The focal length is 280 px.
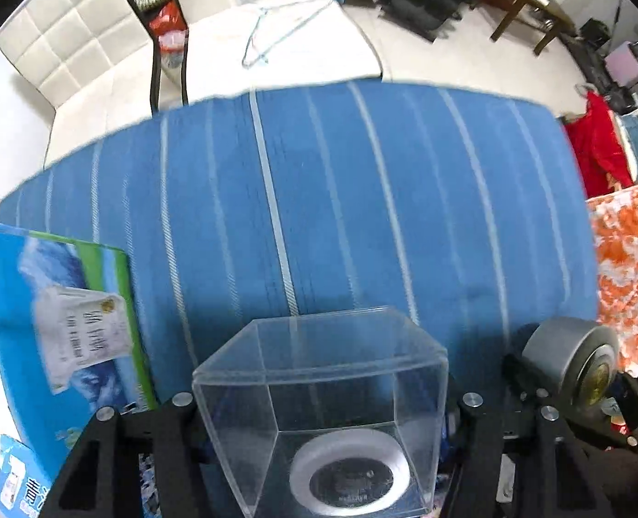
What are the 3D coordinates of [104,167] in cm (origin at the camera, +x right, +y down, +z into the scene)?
(-18.9, -8.2, 18.6)

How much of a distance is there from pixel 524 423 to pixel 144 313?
0.748ft

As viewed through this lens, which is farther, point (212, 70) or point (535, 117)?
point (212, 70)

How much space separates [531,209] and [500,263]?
63 millimetres

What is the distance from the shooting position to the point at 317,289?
0.185 m

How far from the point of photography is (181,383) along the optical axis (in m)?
0.177

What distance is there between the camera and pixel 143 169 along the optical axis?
0.188 meters

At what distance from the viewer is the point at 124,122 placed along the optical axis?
51.2 centimetres

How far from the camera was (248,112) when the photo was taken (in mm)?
192

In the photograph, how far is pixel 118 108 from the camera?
0.520 m

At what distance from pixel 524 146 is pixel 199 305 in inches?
12.06

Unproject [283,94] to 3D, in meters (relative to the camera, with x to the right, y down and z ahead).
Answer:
(-0.028, -0.128, 0.193)

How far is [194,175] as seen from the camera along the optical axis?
7.43 inches

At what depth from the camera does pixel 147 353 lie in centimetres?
17.7

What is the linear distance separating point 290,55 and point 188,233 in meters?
0.552

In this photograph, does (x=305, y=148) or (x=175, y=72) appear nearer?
(x=305, y=148)

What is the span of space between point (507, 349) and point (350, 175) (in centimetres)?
18.5

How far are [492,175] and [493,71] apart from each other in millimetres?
1412

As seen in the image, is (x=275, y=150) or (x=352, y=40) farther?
(x=352, y=40)

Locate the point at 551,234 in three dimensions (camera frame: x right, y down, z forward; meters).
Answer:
(0.208, -0.024, 0.190)

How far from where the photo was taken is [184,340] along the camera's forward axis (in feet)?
0.591
